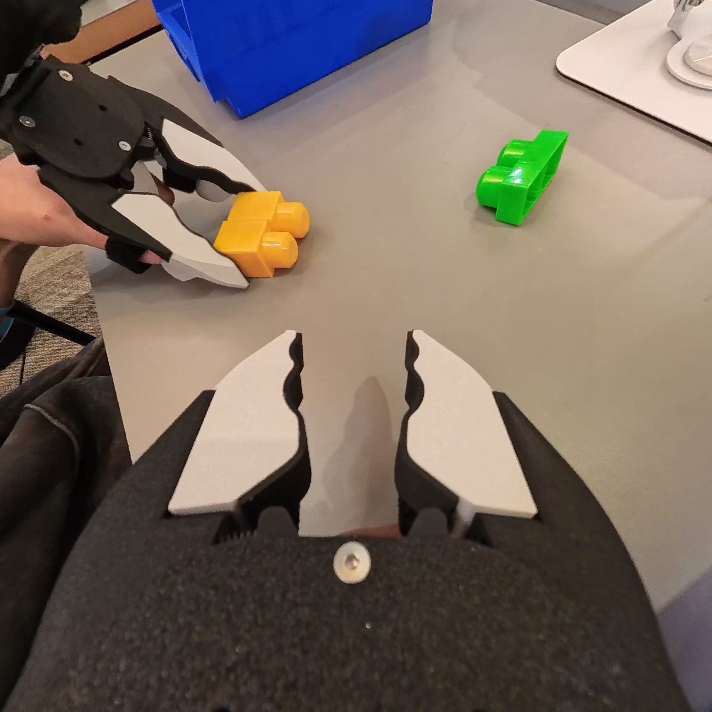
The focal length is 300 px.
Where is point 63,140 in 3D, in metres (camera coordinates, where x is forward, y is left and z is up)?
(0.172, 0.169, 0.124)

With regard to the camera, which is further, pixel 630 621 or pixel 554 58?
pixel 554 58

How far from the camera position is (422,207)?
0.253m

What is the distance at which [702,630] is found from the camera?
13.1cm

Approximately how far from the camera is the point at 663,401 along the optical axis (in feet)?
0.551

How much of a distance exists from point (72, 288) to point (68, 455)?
152.0cm

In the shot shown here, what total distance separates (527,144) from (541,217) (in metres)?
0.055

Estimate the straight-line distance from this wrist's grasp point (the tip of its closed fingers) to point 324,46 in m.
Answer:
0.383

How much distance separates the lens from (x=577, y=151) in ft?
0.819

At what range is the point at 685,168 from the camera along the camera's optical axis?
226 millimetres

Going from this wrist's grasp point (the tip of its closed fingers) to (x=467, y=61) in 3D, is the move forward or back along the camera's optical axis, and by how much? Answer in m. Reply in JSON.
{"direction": "forward", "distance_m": 0.180}

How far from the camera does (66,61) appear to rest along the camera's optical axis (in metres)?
0.478

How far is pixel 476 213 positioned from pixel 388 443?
0.639 ft

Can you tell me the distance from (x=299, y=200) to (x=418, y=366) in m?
0.245

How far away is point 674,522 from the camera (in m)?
0.146

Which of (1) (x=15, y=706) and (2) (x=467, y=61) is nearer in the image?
(1) (x=15, y=706)

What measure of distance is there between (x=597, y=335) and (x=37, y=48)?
0.325m

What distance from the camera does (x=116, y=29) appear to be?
47.9cm

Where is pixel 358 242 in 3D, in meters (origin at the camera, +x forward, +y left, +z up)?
(0.249, -0.002, 0.095)

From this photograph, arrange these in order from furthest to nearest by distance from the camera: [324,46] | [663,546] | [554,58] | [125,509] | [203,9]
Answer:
[324,46] → [554,58] → [203,9] → [663,546] → [125,509]

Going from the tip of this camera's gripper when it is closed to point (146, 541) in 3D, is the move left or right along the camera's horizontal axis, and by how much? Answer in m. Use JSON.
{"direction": "left", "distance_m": 0.038}

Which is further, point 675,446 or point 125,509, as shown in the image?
point 675,446

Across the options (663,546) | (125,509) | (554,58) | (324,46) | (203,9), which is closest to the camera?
(125,509)

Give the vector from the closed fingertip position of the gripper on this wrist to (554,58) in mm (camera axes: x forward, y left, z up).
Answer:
(159, -202, 292)

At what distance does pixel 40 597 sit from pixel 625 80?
25.27 inches

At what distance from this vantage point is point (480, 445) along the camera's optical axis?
74 millimetres

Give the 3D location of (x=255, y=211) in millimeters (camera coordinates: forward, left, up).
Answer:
(236, 80, 114)
